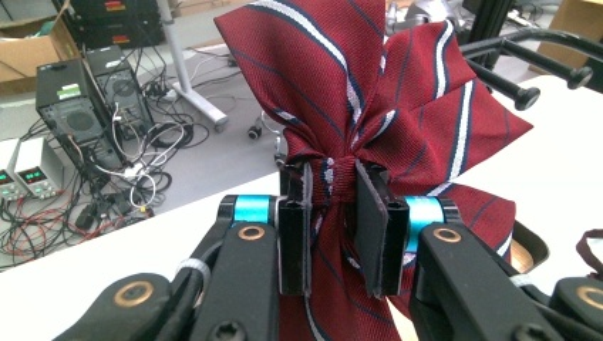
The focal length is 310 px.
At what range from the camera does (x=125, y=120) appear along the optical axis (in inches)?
54.65

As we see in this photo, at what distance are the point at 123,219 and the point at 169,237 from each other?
0.974 meters

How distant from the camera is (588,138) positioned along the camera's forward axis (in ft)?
1.381

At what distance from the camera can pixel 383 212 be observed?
7.2 cm

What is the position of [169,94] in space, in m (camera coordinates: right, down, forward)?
(-0.751, -0.432, 1.767)

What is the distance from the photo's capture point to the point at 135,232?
1.102 ft

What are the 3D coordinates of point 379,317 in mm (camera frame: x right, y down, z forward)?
(24, 45, 93)

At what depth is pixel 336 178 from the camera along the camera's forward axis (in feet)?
0.299

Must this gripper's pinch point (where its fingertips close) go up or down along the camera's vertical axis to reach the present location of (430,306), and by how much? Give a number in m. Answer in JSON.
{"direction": "down", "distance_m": 0.024}

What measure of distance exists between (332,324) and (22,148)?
63.22 inches

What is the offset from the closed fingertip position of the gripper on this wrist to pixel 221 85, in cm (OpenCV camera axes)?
(-50.2, -52.4, 179.4)

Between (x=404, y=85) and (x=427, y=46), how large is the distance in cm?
1.7

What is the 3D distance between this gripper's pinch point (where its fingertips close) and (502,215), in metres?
0.067

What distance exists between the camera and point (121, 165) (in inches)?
51.89

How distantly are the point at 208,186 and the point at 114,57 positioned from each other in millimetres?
750

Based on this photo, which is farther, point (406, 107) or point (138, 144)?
point (138, 144)

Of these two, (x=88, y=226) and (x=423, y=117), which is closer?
(x=423, y=117)

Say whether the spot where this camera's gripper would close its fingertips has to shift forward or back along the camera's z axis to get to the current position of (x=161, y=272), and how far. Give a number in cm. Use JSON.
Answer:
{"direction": "forward", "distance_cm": 18.1}

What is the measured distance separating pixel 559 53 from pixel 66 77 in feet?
8.479

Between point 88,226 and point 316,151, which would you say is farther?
point 88,226

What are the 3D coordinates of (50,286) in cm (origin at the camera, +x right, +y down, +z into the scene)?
(-23.7, 11.1, 28.9)

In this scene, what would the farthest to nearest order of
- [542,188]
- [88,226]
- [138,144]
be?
[138,144] → [88,226] → [542,188]

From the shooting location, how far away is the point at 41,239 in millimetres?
1095

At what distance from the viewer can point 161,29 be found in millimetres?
2280

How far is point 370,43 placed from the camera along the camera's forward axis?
3.44 inches

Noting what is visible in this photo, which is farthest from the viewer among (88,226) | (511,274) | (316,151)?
(88,226)
